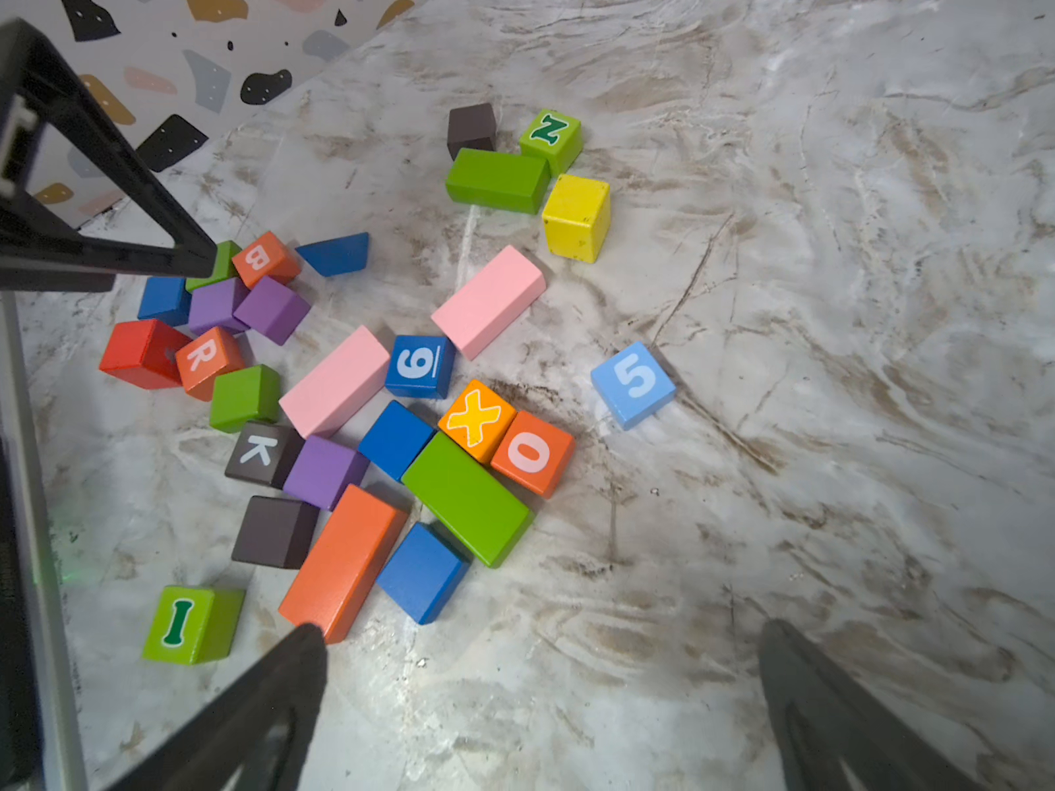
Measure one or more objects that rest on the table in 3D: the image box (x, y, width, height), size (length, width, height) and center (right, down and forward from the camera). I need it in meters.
1. green block: [142, 586, 103, 78], [0.030, 0.027, 0.019], [-0.154, 0.100, 0.215] m
2. purple cube: [283, 436, 86, 74], [0.033, 0.029, 0.016], [-0.099, 0.038, 0.230] m
3. blue block: [386, 336, 69, 63], [0.031, 0.029, 0.015], [-0.055, -0.012, 0.241] m
4. yellow block: [543, 173, 68, 90], [0.031, 0.031, 0.030], [0.030, -0.089, 0.247] m
5. pink rectangular block: [280, 326, 110, 111], [0.058, 0.031, 0.015], [-0.100, -0.004, 0.248] m
6. pink rectangular block: [432, 246, 114, 114], [0.058, 0.031, 0.015], [-0.019, -0.046, 0.248] m
7. blue block: [296, 232, 73, 45], [0.036, 0.019, 0.024], [-0.112, -0.081, 0.276] m

